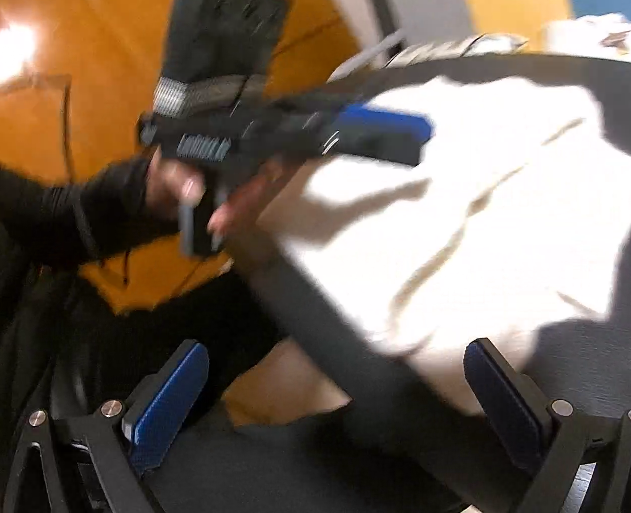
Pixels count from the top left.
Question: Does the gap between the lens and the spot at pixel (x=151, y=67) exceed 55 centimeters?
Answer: Yes.

